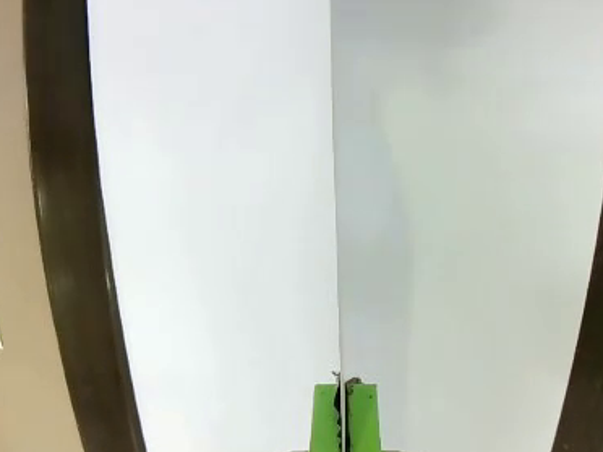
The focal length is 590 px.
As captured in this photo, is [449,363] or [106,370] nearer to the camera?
[449,363]

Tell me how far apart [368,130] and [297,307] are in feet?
0.253

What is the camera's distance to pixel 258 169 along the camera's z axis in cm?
21.8

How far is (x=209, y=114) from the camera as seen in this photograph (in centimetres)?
22.2

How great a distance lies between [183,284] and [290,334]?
0.056m

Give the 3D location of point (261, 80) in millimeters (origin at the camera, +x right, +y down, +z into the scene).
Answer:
(-15, -52, 206)

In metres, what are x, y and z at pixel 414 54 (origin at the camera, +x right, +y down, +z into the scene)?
(0.035, -0.054, 0.175)

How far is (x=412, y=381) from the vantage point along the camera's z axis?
0.211m

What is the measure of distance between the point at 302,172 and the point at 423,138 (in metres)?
0.048

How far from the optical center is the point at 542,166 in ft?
0.540

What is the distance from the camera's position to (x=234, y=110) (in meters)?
0.216

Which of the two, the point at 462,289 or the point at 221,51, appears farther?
the point at 221,51

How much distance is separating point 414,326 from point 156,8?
0.520ft

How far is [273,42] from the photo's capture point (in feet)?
0.654

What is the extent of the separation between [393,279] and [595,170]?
0.260ft

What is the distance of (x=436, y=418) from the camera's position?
0.210m

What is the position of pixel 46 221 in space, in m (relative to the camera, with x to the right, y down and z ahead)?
(-0.122, -0.003, 0.263)

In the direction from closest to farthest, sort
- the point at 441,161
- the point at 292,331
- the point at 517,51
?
the point at 517,51
the point at 441,161
the point at 292,331

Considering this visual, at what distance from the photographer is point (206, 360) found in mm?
266

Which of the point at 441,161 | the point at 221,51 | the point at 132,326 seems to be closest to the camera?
the point at 441,161

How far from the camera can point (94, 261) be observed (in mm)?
278

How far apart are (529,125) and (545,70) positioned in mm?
17

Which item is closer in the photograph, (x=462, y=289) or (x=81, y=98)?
(x=462, y=289)
